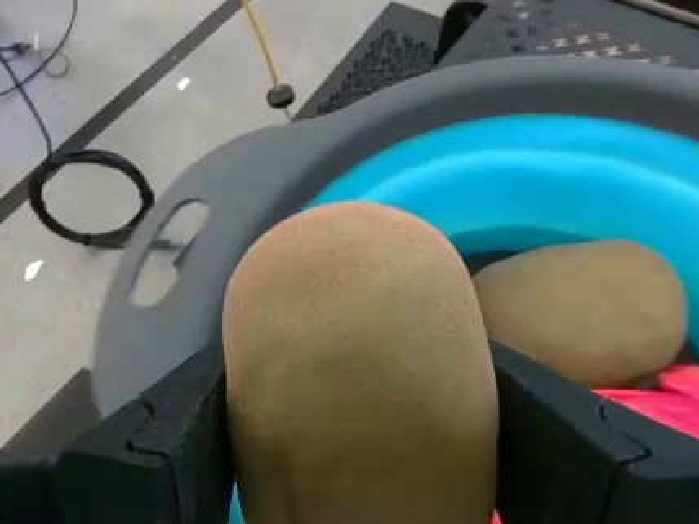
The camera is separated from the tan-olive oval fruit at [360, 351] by seventy-six millimetres.
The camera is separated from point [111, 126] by one thousand five hundred fifty millimetres.
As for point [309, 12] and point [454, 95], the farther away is point [309, 12].
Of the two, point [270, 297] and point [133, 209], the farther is point [133, 209].
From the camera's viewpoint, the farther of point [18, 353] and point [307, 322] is point [18, 353].
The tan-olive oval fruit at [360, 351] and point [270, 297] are sixteen millimetres apart.
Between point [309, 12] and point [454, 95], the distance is one thousand seven hundred sixty-six millimetres.
